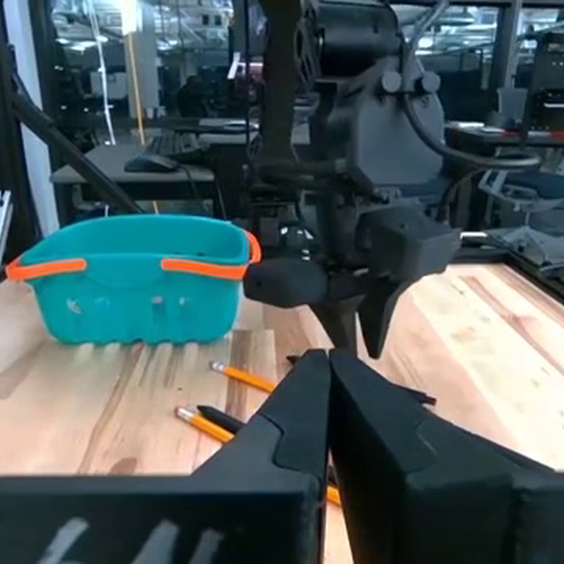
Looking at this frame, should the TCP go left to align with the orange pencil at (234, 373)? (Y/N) Y.
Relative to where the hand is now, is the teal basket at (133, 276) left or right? Left.
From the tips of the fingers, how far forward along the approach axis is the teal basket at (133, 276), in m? 0.337m.
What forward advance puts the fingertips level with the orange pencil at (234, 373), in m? 0.308m.
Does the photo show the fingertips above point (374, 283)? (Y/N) N.
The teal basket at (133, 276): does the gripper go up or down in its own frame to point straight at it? Down.
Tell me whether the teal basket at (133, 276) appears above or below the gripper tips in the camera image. Above.
